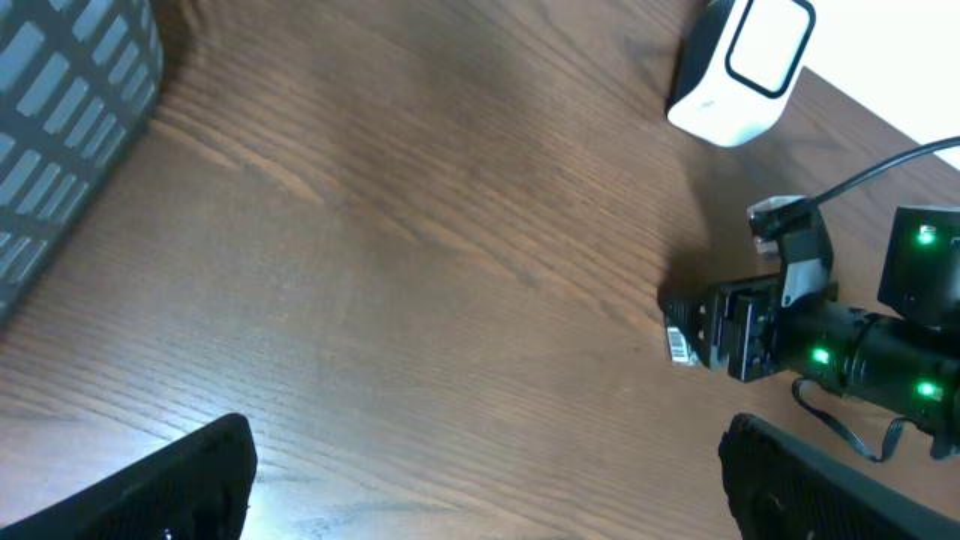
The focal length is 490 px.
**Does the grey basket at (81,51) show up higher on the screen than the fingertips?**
yes

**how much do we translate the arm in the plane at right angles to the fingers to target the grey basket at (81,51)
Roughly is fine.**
7 in to the left and 3 in up

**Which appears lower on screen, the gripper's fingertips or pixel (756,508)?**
pixel (756,508)

